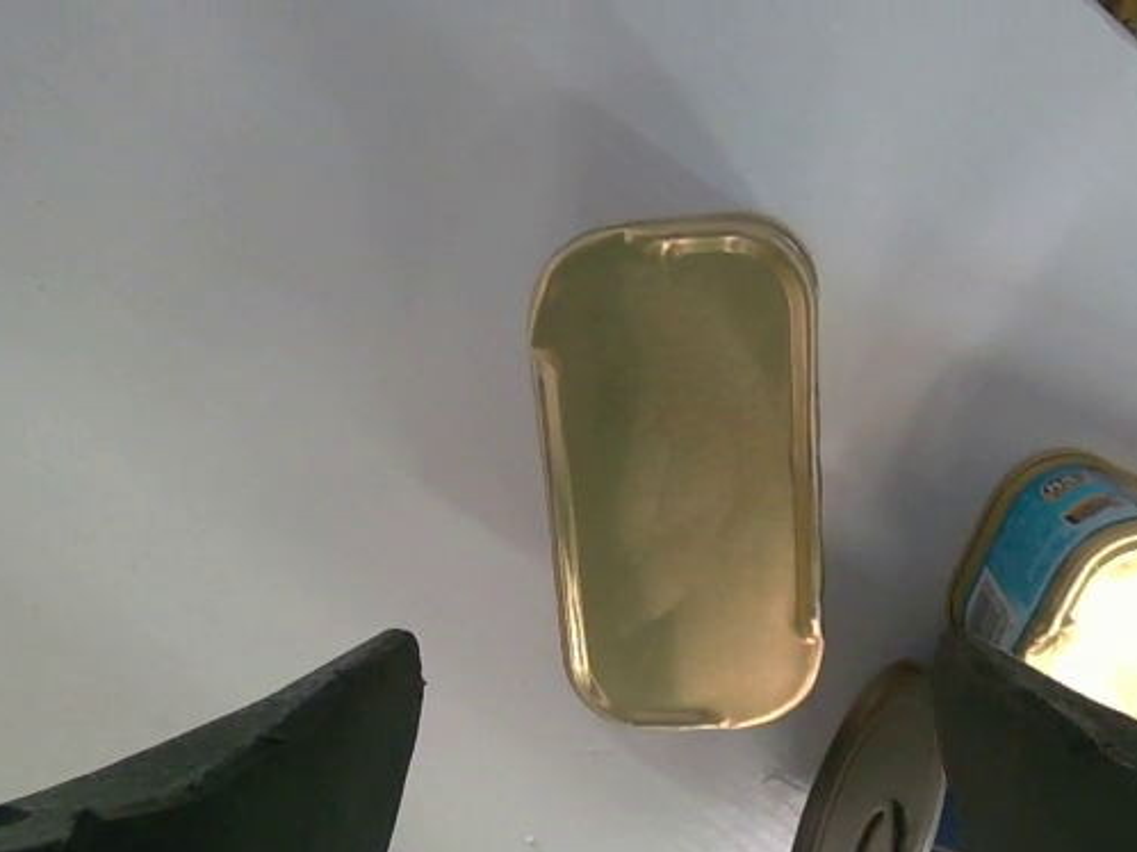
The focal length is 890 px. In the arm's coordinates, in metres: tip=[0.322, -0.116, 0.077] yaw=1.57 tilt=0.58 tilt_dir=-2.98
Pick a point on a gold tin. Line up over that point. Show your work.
Gold tin: at (671, 324)
Spot straight below the gripper: (685, 603)
Error right in the picture ≈ -0.002 m
Error up in the picture ≈ 0.051 m
Picture right, in the arm's axes = (cos(yaw), sin(yaw)) = (cos(1.57), sin(1.57)) = (0.001, 1.000)
Picture up, in the arm's axes = (-sin(yaw), cos(yaw)) = (-1.000, 0.001)
Move = error right × picture right + error up × picture up = -0.002 × (0.001, 1.000) + 0.051 × (-1.000, 0.001) = (-0.051, -0.002) m
Goal = tip + move = (0.322, -0.116) + (-0.051, -0.002) = (0.271, -0.118) m
Length of the move = √((-0.051)² + (-0.002)²) = 0.051 m
Lined up before the move (within 0.02 m)? 0.051 ≥ 0.02, so no
